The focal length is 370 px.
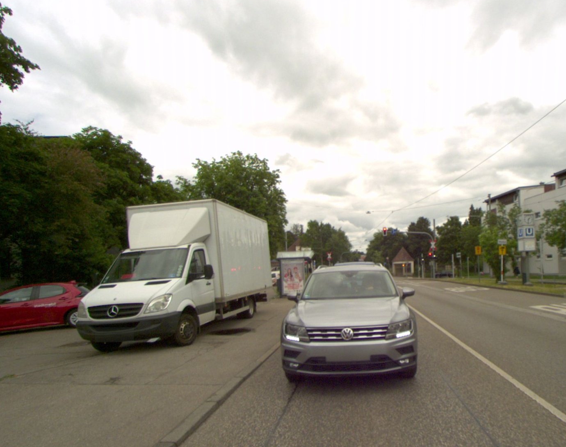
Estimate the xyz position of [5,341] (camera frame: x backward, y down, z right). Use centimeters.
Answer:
(-1191, 342, -759)

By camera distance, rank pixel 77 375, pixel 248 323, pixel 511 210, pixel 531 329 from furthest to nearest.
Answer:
pixel 511 210
pixel 248 323
pixel 531 329
pixel 77 375

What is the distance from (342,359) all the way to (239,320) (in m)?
8.40

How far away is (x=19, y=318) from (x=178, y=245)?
6.48 metres

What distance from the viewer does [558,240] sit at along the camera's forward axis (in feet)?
96.0

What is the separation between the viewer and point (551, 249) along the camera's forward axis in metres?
36.7

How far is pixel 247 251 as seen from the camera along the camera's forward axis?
39.5ft

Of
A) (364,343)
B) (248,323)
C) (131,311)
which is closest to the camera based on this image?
(364,343)

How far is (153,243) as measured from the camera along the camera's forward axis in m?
9.37

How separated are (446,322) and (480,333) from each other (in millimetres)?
1898

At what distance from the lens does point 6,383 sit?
6.79 metres

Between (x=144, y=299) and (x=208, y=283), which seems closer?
(x=144, y=299)

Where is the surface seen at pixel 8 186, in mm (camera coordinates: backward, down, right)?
(-15460, -1111, -9239)

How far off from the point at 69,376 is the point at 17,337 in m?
7.44

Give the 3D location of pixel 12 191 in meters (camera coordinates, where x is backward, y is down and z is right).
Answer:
(-15.18, -0.91, -8.96)

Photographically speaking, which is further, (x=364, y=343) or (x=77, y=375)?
(x=77, y=375)

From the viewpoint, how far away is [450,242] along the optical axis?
187 ft

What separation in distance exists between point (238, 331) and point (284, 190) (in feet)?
139

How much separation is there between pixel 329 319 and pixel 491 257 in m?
23.5

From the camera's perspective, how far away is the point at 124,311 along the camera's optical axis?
7.54 meters

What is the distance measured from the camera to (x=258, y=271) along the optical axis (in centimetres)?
1295

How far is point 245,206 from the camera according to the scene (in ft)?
155

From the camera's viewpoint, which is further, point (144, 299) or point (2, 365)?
point (2, 365)
